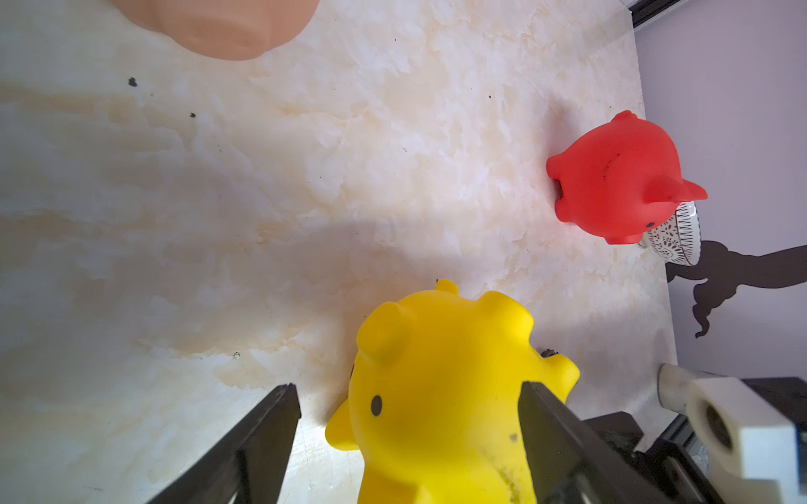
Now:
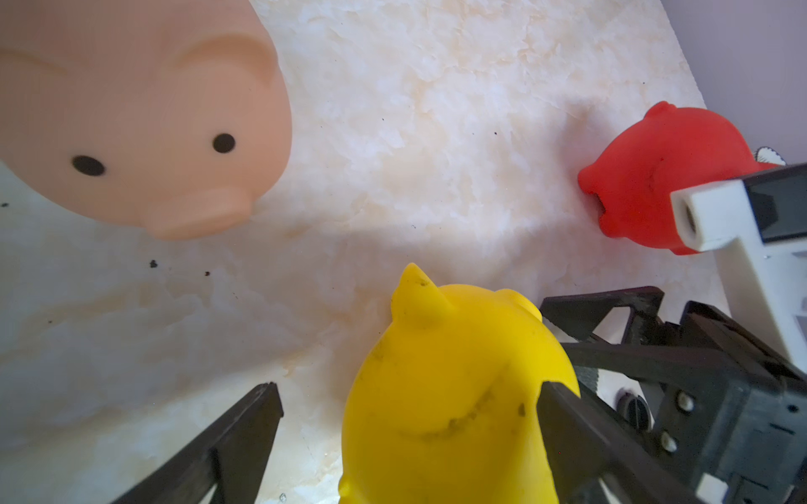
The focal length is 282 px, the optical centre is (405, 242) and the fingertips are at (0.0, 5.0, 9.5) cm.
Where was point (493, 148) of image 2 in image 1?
[485, 108]
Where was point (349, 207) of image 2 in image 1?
[349, 108]
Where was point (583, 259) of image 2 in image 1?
[537, 231]
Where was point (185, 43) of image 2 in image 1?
out of view
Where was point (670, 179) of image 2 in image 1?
[622, 173]
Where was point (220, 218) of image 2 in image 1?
[238, 31]
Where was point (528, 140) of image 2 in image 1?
[514, 115]
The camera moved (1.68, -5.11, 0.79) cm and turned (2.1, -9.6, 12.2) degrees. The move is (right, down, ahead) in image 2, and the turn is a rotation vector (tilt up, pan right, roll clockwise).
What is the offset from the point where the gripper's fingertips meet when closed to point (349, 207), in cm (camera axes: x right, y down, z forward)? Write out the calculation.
Match in image 1: (349, 108)
Lens distortion: small, but non-square pixels can throw off triangulation
Depth: about 19.9 cm
Right of the camera: about -4.0 cm
Down from the camera: about -2.3 cm
Offset = (right, down, depth) - fingertips = (-4.0, -2.3, 19.9) - (0.0, 5.0, 9.5) = (-4.0, -7.3, 10.4) cm
If I closed now, would that point be between the fingertips? no
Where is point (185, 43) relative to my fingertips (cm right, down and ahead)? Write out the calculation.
Match in image 1: out of view, so can't triangulate
Depth: about 8.1 cm
Right of the camera: about -6.3 cm
Down from the camera: about -5.4 cm
Offset = (right, down, depth) - fingertips = (-6.3, -5.4, 8.1) - (0.0, 5.0, 9.5) = (-6.3, -10.4, -1.4) cm
If I closed now, would that point be between the fingertips? no
